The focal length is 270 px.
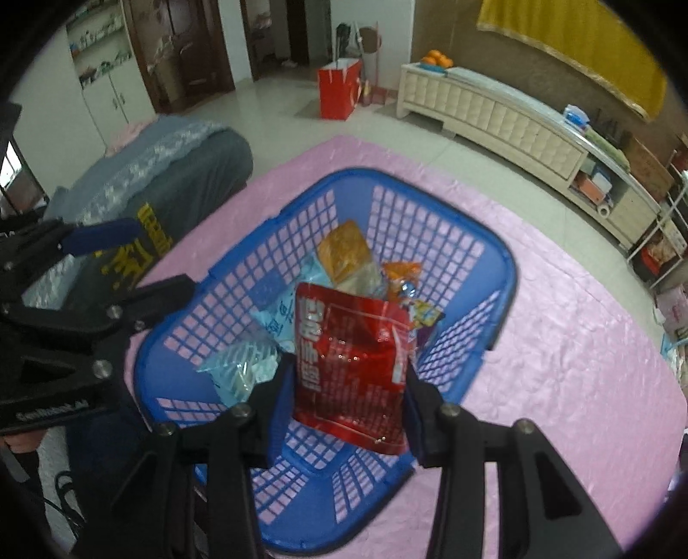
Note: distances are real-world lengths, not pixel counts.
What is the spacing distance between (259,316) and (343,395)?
12.8 cm

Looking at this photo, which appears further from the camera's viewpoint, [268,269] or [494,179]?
[494,179]

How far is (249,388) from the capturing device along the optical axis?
0.173 meters

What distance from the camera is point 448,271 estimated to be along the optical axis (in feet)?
0.758

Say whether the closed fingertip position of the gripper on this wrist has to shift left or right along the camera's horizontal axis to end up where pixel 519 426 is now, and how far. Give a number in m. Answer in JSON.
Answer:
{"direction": "right", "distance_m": 0.052}

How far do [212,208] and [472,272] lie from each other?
0.623 meters

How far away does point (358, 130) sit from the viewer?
1.286 m

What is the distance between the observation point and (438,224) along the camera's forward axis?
20.5 centimetres

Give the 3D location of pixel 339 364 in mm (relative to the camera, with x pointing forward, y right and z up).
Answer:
(83, -2, -24)

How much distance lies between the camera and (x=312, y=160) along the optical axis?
41.7 cm

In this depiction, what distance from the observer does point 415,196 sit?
0.200 metres

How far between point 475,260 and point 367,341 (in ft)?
0.533

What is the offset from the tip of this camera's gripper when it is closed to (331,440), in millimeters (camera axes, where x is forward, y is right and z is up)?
(81, -13, -97)

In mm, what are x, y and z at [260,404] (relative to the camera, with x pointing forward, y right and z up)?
(74, -26, -35)

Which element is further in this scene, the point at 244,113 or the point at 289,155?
the point at 244,113

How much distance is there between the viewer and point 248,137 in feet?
4.275

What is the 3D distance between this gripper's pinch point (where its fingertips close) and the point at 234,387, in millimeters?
99

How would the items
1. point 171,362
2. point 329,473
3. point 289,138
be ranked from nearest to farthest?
point 171,362 < point 329,473 < point 289,138

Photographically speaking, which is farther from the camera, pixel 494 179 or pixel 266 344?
pixel 494 179

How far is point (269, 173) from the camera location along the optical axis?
15.79 inches

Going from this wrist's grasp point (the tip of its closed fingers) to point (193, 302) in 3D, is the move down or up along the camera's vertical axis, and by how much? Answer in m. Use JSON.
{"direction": "up", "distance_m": 0.030}

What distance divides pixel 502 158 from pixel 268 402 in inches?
65.26

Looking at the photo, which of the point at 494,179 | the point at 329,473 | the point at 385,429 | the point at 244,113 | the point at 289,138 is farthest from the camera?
the point at 244,113

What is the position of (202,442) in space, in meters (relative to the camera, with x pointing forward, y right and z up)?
(0.060, -0.042, -0.045)

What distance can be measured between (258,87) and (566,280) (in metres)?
2.843

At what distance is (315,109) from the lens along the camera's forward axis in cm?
147.4

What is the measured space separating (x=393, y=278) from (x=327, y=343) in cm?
13.9
